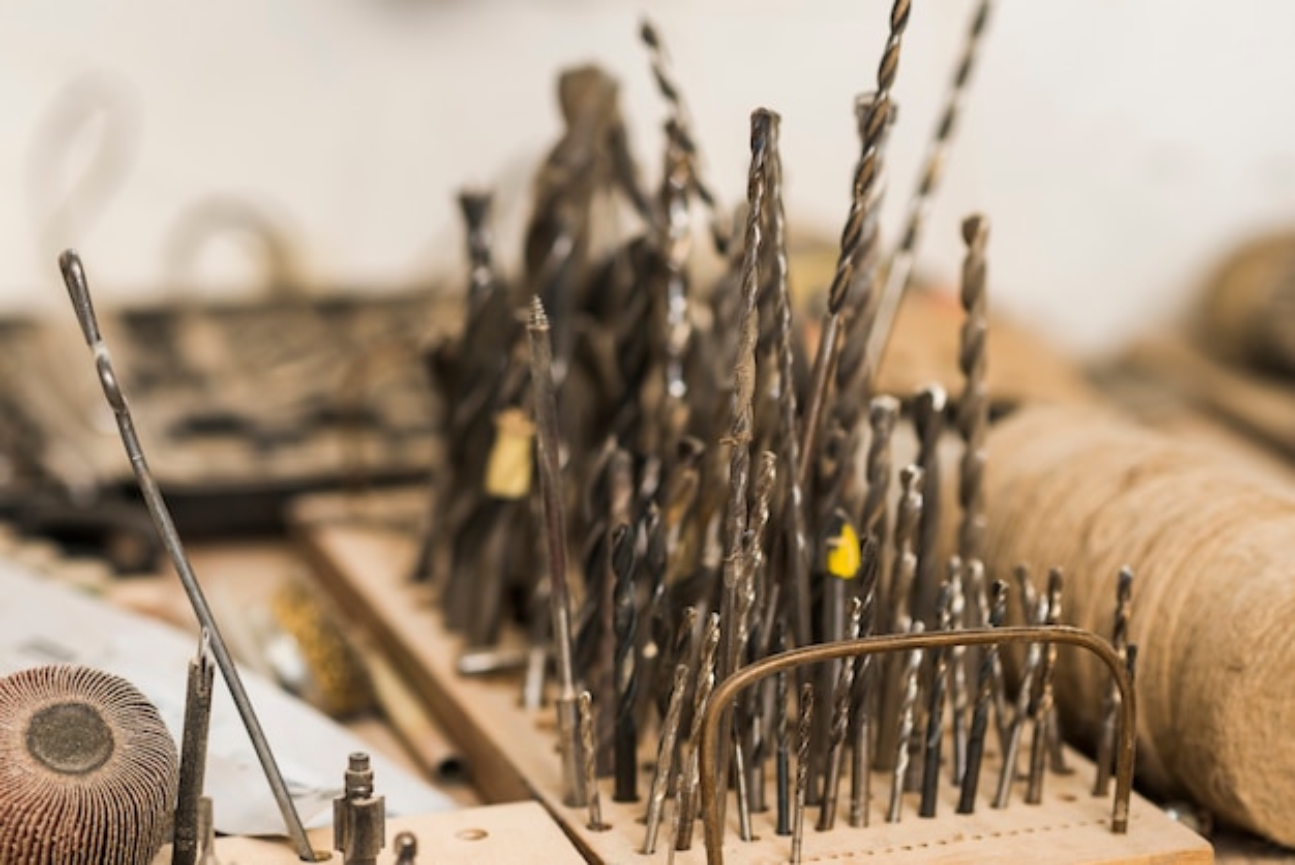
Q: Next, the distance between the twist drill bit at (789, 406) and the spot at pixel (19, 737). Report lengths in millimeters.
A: Roughly 216 mm
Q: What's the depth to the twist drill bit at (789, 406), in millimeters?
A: Roughly 719 mm
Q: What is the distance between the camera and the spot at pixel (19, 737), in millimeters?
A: Roughly 652 mm
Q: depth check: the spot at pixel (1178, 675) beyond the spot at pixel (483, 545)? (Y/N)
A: N
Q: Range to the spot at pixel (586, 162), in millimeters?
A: Roughly 840 mm
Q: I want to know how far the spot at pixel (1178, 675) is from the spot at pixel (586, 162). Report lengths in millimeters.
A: Roughly 244 mm
